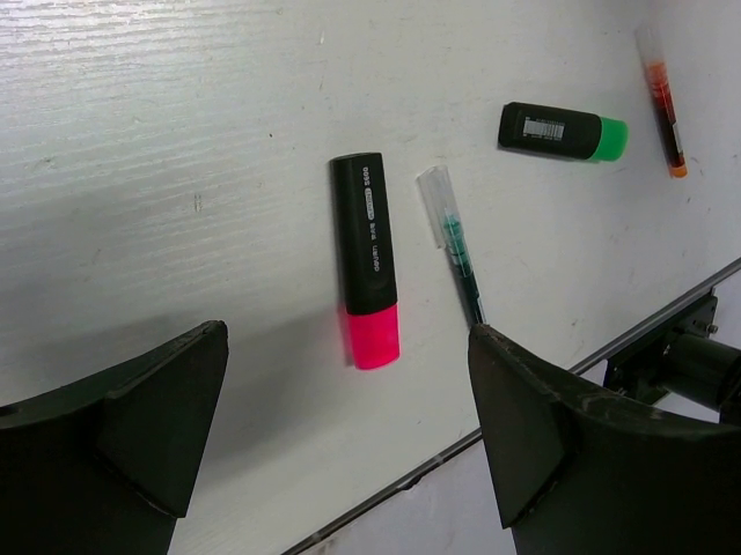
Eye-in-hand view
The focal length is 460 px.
> How far do I shift left or right to line up with the pink-ended black marker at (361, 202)? Answer in a sentence.
I need to move sideways to line up with the pink-ended black marker, and the move is 5mm right.
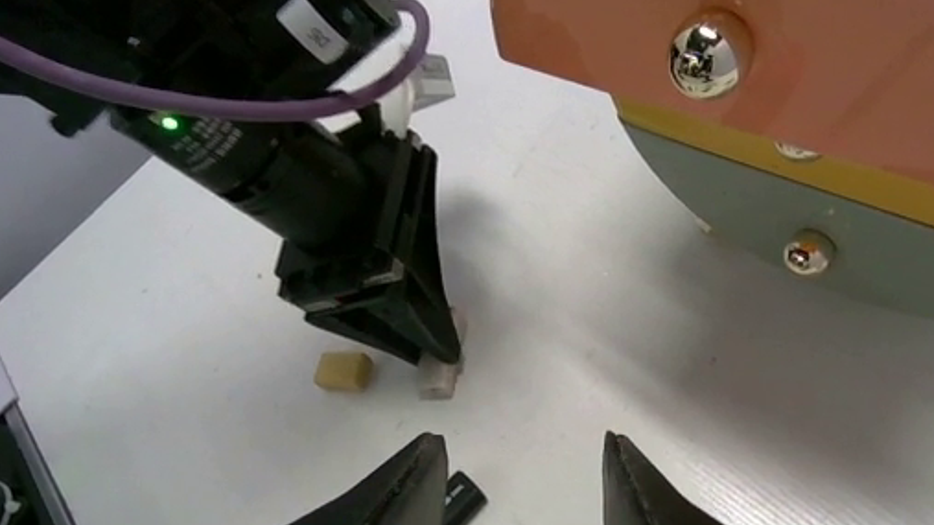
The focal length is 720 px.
> How far do I shift left or right to line up with the beige eraser at (345, 371)? Answer in a sentence.
I need to move sideways to line up with the beige eraser at (345, 371), and the move is 126mm left.
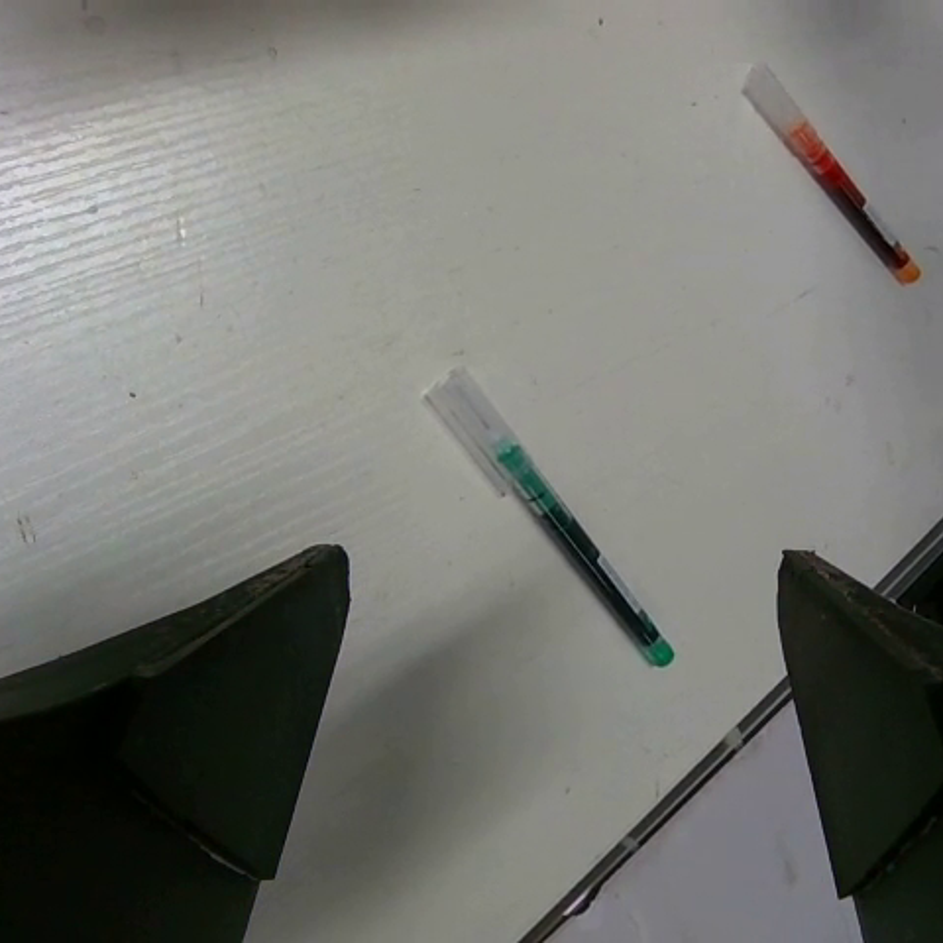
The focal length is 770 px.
> How far do I shift left or right to line up with the green-ended marker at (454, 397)? Answer in a sentence.
I need to move sideways to line up with the green-ended marker, and the move is 37mm left.
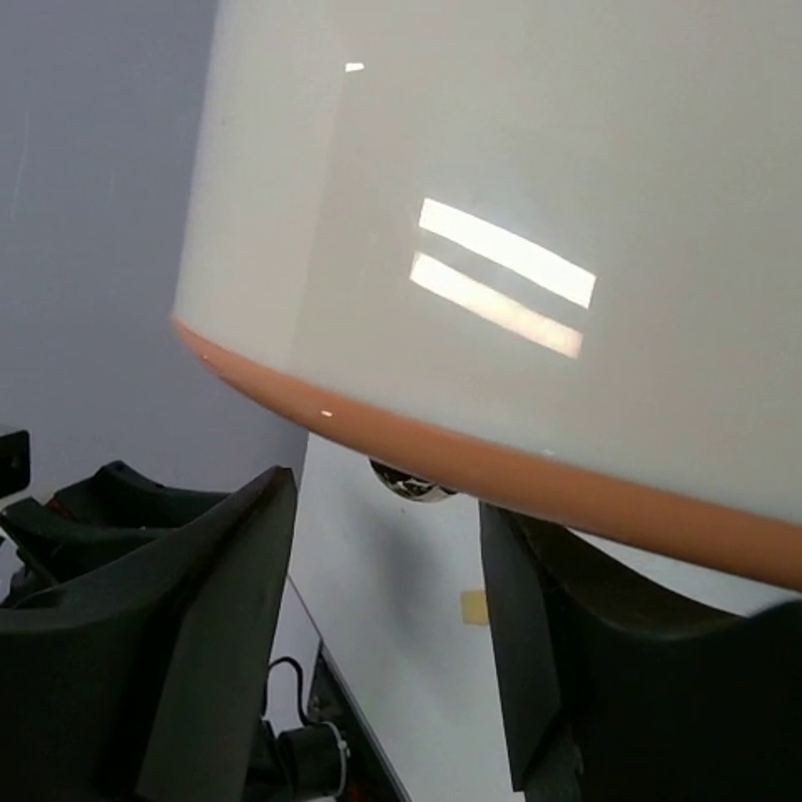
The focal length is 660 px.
> How far do I shift left or right to line up with the beige eraser? Answer in a sentence.
I need to move sideways to line up with the beige eraser, and the move is 45mm right.
